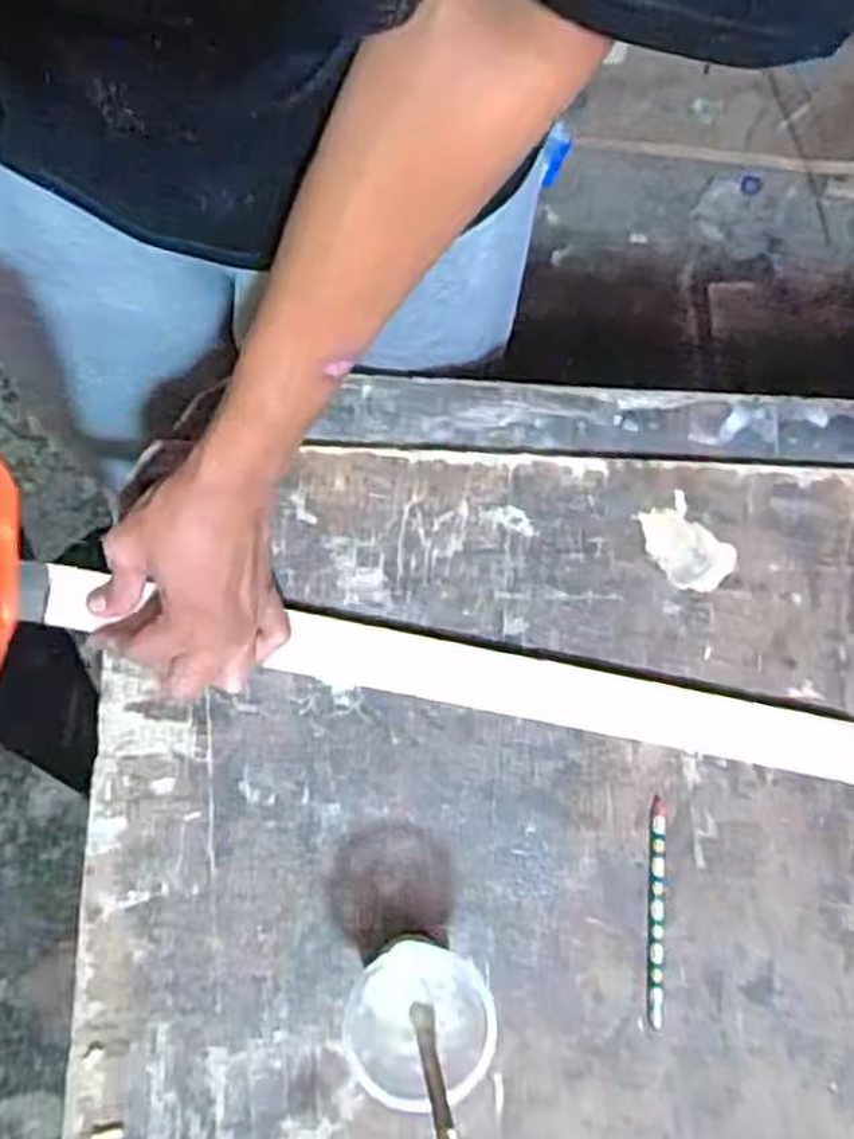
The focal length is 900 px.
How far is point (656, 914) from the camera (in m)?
0.519
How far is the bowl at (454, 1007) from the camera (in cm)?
45.7
